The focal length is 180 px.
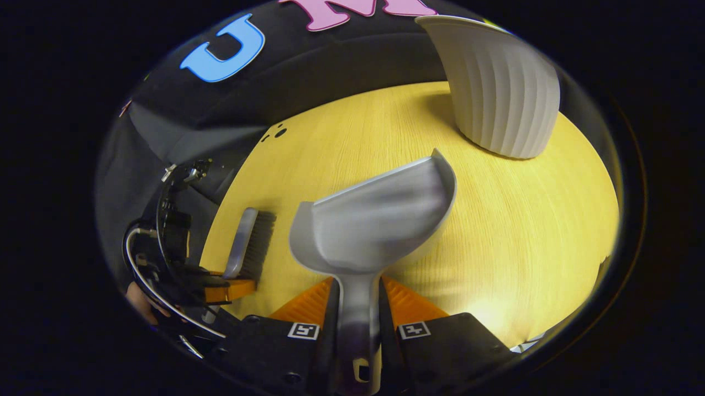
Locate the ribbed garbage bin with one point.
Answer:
(499, 94)

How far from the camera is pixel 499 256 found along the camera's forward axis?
130 millimetres

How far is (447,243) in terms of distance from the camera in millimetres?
165

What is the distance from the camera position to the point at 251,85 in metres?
0.38

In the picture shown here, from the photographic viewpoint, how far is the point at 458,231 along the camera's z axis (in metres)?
0.17

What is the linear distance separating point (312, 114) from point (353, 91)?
152 millimetres

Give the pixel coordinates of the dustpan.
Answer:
[374,223]

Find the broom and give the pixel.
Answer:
(248, 242)

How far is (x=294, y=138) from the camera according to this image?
446 mm

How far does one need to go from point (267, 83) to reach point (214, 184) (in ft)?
1.94

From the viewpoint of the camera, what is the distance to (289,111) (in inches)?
20.58

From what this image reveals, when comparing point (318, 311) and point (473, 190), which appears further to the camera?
point (473, 190)

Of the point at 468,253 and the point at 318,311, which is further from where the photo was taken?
the point at 468,253

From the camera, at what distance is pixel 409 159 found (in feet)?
0.84

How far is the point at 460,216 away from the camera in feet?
0.58

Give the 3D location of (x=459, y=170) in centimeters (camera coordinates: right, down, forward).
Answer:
(14.6, -4.3, 20.9)

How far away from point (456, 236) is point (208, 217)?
3.106 feet

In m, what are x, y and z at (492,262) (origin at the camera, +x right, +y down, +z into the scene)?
(0.147, 0.075, 0.131)

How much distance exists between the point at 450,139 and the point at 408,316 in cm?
28.3

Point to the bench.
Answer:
(524,232)

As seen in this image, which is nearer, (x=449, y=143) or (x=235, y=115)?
(x=449, y=143)
